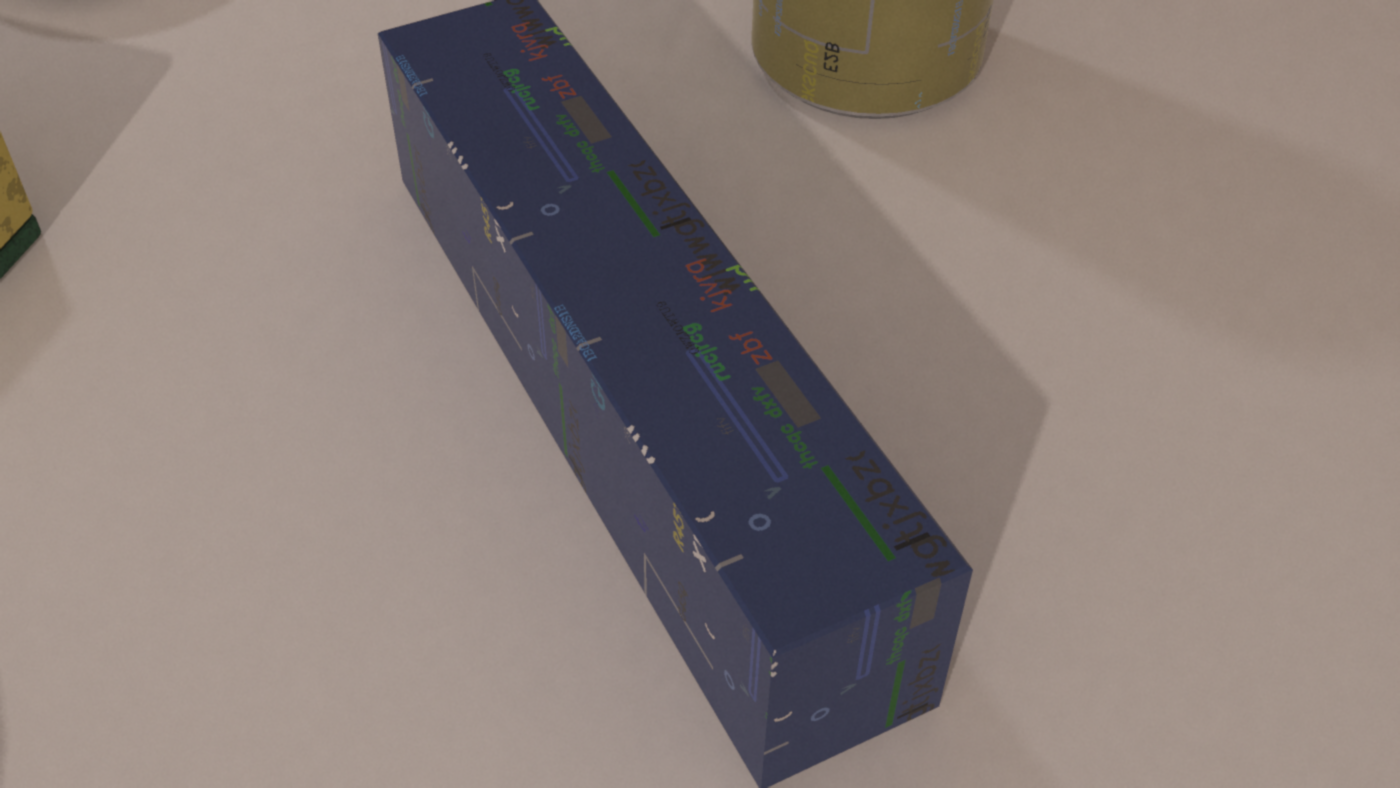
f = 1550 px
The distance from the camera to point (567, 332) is 305 millimeters.
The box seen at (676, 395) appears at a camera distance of 294 millimeters.
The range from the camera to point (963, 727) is 301 millimeters.
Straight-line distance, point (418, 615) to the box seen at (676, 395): 73 millimeters.
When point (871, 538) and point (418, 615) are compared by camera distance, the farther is point (418, 615).
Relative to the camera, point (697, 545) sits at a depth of 274 millimeters.
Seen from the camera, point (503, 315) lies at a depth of 351 millimeters.
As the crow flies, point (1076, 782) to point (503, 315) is 158 millimeters.
